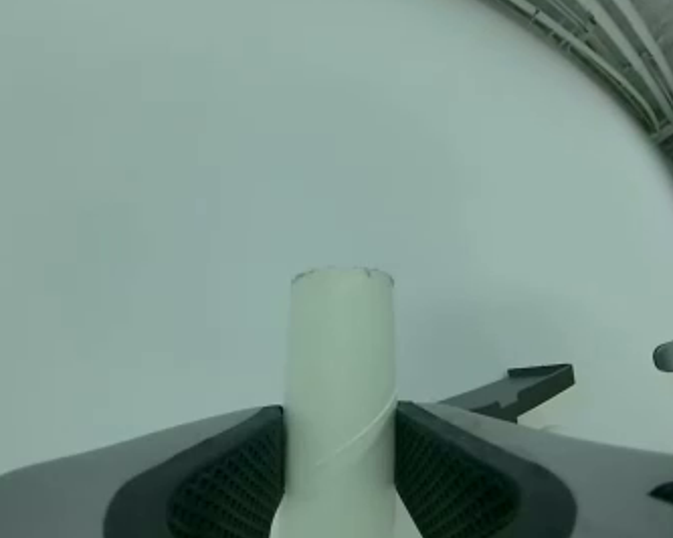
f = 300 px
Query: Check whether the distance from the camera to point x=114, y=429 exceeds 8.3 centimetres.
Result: yes
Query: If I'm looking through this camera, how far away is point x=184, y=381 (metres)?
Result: 0.230 metres
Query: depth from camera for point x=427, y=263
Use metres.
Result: 0.353 metres
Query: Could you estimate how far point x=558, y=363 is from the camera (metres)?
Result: 0.398 metres
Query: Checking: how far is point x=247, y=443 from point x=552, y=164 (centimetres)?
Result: 80.5 centimetres
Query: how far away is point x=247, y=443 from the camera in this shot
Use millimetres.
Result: 86 millimetres
